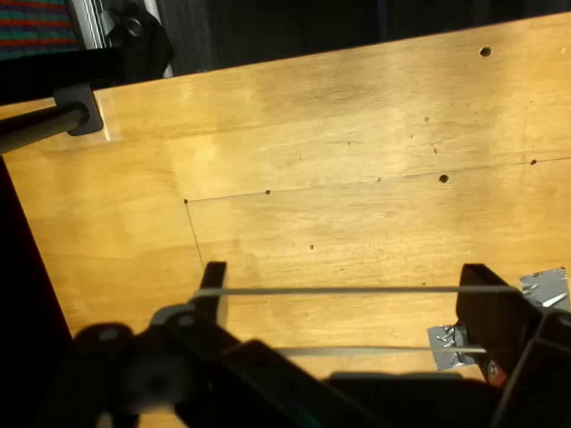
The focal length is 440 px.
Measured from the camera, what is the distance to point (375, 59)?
0.451 metres

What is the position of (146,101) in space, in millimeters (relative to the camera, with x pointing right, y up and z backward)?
(-158, 128, -488)

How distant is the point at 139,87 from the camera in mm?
484

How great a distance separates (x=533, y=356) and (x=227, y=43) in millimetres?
1273

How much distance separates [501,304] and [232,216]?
0.416 meters

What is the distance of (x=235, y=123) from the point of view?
0.488m

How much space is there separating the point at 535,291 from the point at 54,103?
0.600 meters

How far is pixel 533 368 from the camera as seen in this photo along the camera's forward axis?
9.2 cm

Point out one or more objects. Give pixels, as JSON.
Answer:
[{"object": "thin pale rubber band", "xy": [344, 290]}, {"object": "jar", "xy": [493, 371]}]

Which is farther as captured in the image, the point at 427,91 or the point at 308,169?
the point at 308,169

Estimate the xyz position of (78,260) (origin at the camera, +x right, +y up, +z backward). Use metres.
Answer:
(-0.281, -0.063, -0.577)

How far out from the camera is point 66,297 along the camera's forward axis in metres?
0.601

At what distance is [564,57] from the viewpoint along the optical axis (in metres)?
0.435

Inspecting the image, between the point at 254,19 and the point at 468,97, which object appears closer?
the point at 468,97

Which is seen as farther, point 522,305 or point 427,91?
point 427,91

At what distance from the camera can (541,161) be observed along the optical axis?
0.473 metres

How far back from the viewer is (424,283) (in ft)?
1.750

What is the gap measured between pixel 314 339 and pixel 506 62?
1.264ft
